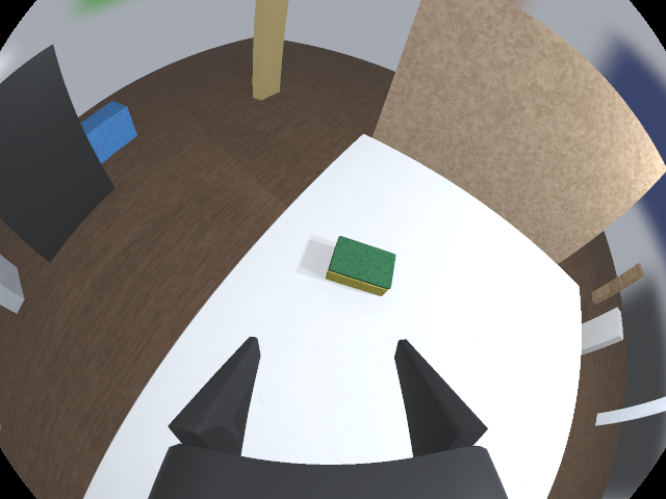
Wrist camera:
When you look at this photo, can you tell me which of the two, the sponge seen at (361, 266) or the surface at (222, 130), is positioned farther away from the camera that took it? The surface at (222, 130).
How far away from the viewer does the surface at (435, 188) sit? 50.3 cm.
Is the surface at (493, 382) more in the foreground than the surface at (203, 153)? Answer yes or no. Yes.
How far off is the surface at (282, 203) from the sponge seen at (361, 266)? 124.3 cm.
